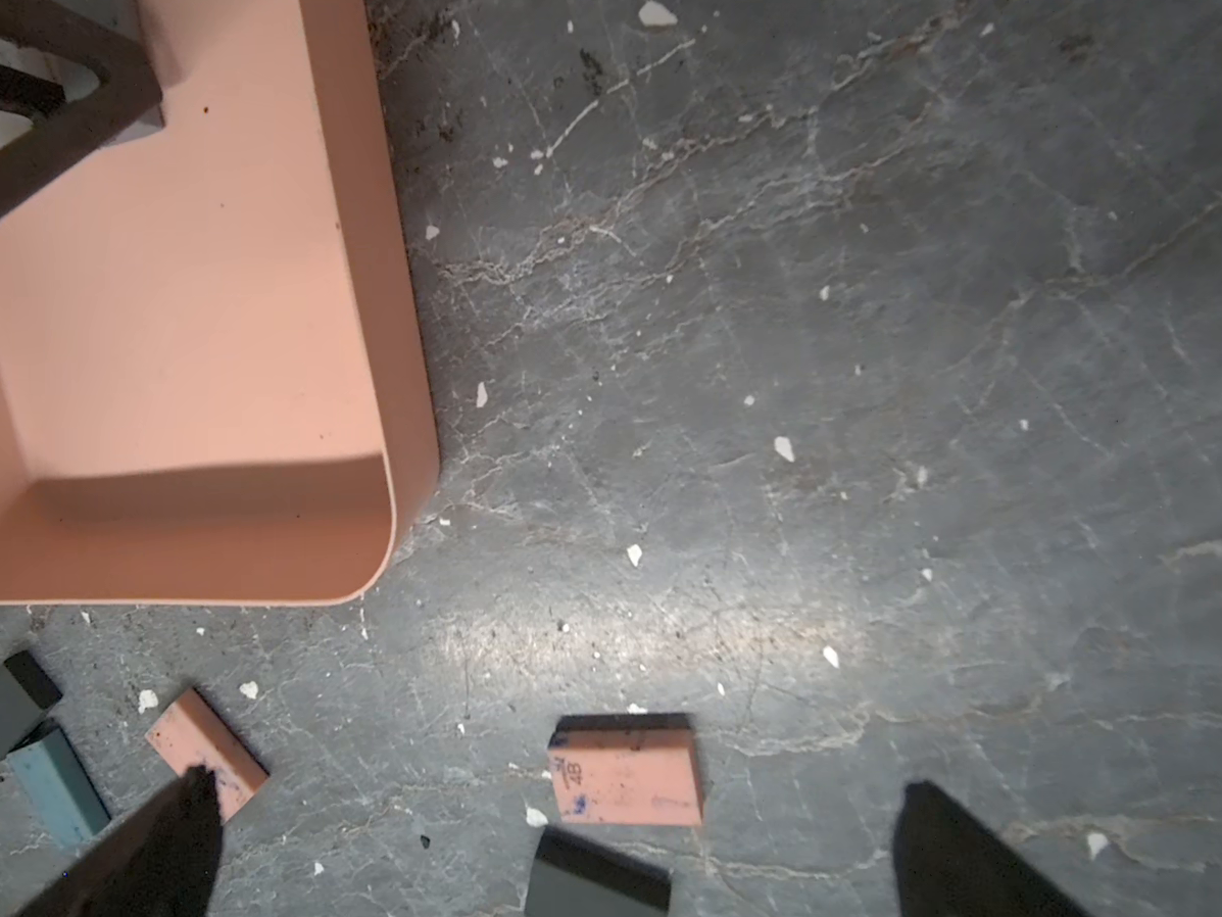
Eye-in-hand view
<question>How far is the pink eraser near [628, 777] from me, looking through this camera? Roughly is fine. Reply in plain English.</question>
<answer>The pink eraser near [628, 777] sits 207 millimetres from the camera.</answer>
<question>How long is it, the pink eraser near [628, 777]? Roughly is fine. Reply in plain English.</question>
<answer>From one end to the other, the pink eraser near [628, 777] is roughly 46 millimetres.</answer>
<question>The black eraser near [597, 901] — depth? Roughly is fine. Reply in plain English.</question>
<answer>The black eraser near [597, 901] appears at a camera distance of 221 millimetres.</answer>
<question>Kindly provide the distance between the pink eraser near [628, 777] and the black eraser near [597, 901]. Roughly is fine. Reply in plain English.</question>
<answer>The distance separating the pink eraser near [628, 777] and the black eraser near [597, 901] is roughly 47 millimetres.</answer>
